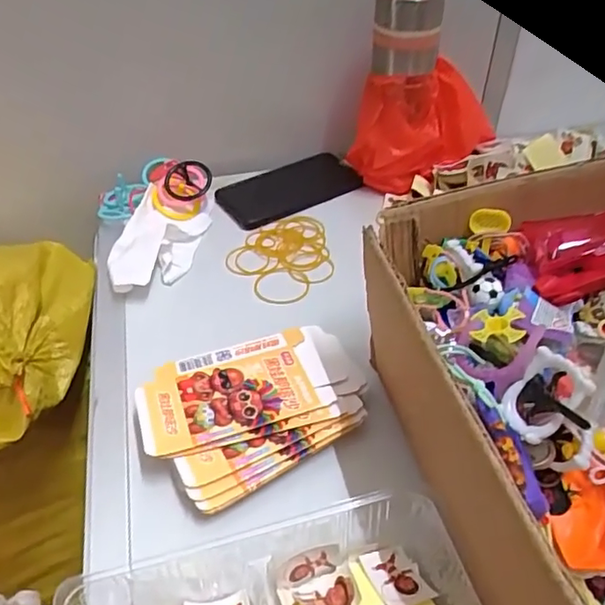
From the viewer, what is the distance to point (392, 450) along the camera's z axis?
0.428 m

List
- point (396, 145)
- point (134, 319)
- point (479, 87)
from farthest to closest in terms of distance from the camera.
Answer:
point (479, 87) > point (396, 145) > point (134, 319)

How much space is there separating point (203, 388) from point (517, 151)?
15.26 inches

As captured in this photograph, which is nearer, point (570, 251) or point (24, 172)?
point (570, 251)

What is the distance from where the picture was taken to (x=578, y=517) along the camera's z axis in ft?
0.976

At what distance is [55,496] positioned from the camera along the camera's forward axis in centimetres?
70.3

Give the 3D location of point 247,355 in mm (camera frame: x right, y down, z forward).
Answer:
(-42, 40, 434)

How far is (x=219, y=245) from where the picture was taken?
1.871 ft

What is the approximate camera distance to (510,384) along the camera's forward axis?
293 millimetres

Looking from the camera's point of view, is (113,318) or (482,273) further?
(113,318)

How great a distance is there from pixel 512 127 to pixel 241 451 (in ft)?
1.877

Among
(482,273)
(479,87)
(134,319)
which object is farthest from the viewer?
(479,87)

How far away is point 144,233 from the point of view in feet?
1.837

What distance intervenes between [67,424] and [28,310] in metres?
0.199

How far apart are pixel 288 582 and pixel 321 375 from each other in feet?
0.463

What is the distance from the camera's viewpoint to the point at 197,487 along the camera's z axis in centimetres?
35.7

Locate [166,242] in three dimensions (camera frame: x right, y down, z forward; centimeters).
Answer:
(-12.9, -5.6, 54.1)

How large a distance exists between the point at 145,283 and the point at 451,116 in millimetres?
372

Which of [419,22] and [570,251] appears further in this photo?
[419,22]

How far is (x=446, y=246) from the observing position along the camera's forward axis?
1.214ft

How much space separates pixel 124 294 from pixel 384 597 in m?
0.334

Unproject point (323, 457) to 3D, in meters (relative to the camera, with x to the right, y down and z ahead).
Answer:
(0.015, 0.110, 0.406)

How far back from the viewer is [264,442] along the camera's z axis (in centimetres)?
37.9
